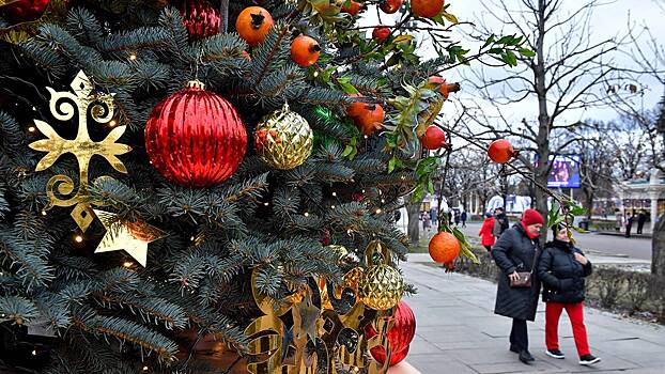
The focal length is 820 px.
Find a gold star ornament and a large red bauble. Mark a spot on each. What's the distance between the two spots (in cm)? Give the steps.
Gold star ornament: pixel (126, 236), depth ≈ 121.7 cm
Large red bauble: pixel (196, 138), depth ≈ 122.2 cm
Gap in the image plane ≈ 17.8 cm
Depth gap = 122.2 − 121.7 = 0.5 cm
Total distance = √(gap in the image plane² + depth gap²) = √(17.8² + 0.5²) = 17.8 cm
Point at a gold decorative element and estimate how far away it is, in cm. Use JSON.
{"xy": [79, 145], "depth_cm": 121.2}
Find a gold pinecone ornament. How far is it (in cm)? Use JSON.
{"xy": [283, 139], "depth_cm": 130.4}
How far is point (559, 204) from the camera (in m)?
1.504
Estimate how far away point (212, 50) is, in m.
1.254
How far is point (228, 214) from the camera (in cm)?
123.5
